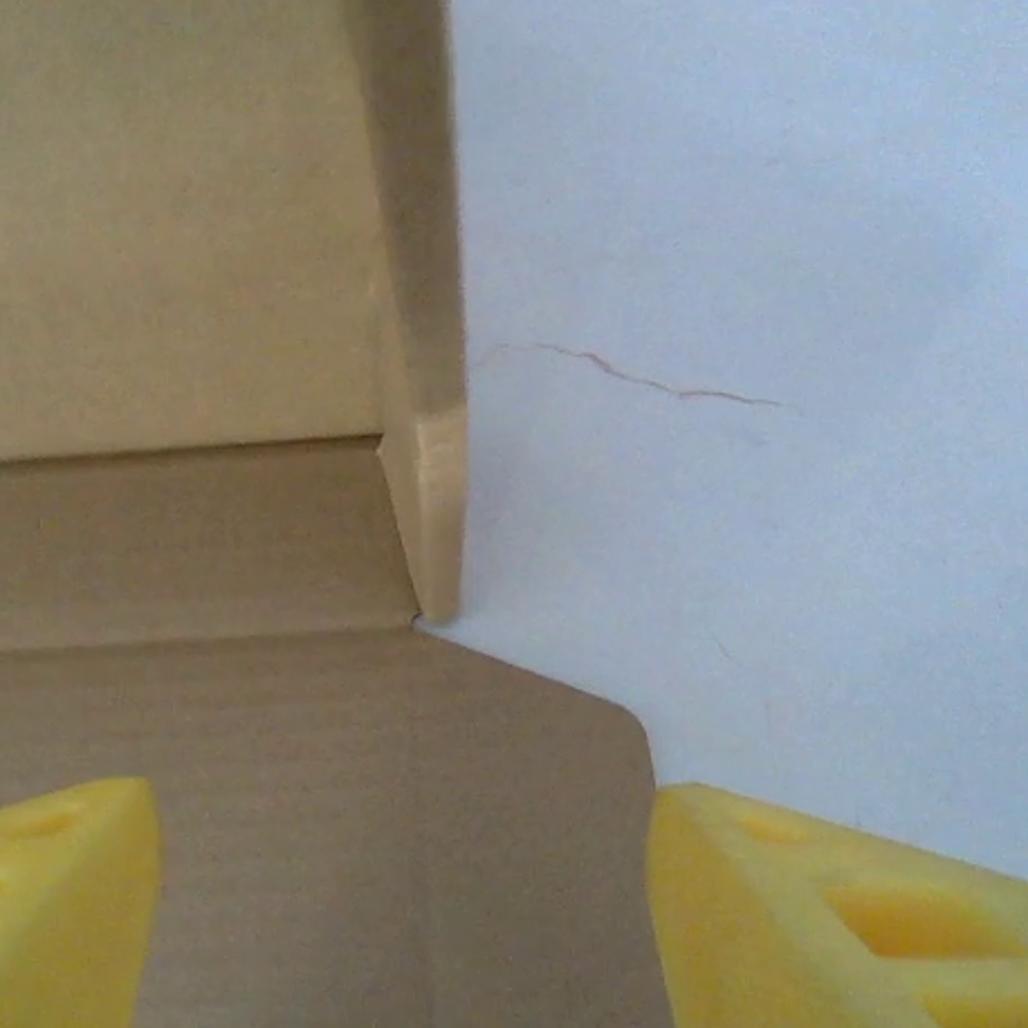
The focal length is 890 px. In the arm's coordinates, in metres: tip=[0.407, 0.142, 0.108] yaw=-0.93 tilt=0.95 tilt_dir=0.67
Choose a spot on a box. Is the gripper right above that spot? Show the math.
Box: at (133, 557)
Where the gripper would land: (418, 891)
Offset right in the picture ≈ -0.069 m
Offset up in the picture ≈ 0.074 m
Picture right, in the arm's axes = (cos(yaw), sin(yaw)) = (cos(-0.93), sin(-0.93)) = (0.598, -0.802)
Picture up, in the arm's axes = (-sin(yaw), cos(yaw)) = (0.802, 0.598)
Move = offset right × picture right + offset up × picture up = -0.069 × (0.598, -0.802) + 0.074 × (0.802, 0.598) = (0.018, 0.100) m
Goal = tip + move = (0.407, 0.142) + (0.018, 0.100) = (0.425, 0.242) m
Length of the move = √(0.018² + 0.100²) = 0.102 m
Lined up (within 0.02 m)? 0.102 ≥ 0.02, so no
